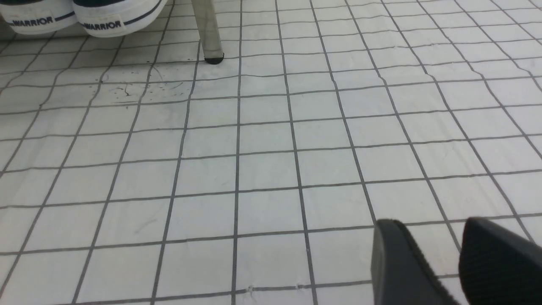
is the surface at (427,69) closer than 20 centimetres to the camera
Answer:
no
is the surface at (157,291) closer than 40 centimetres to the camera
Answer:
yes
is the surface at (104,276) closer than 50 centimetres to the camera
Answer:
yes
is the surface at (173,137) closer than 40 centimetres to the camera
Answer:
yes
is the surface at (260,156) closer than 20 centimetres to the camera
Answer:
no
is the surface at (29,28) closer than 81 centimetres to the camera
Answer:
yes
